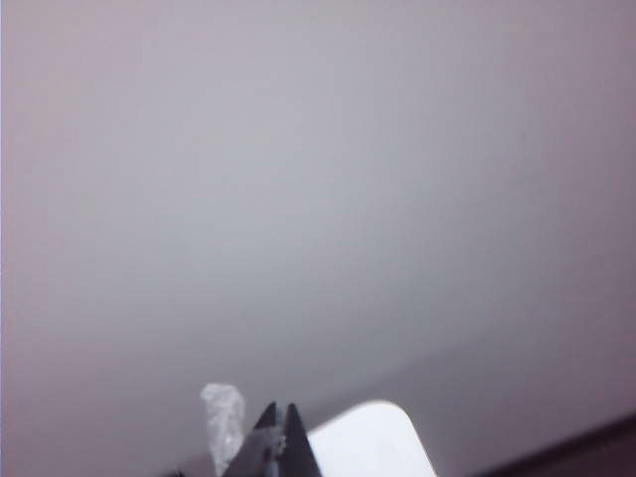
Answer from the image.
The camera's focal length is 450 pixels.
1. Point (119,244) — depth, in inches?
27.0
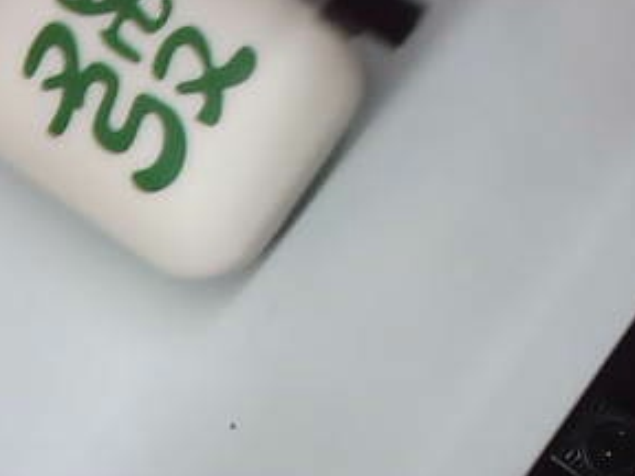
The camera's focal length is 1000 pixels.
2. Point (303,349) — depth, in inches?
13.4
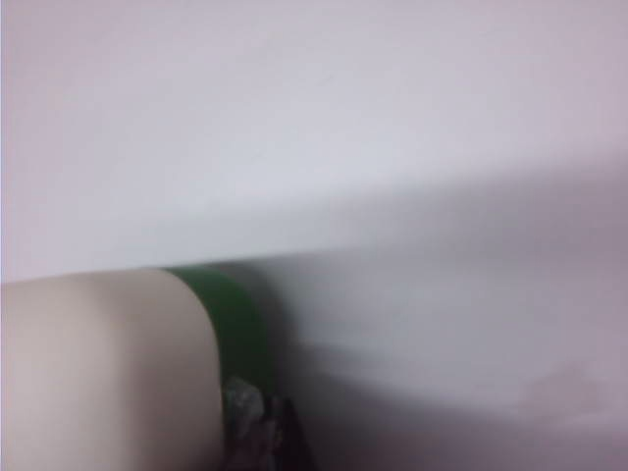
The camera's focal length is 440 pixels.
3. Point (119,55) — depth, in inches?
6.6
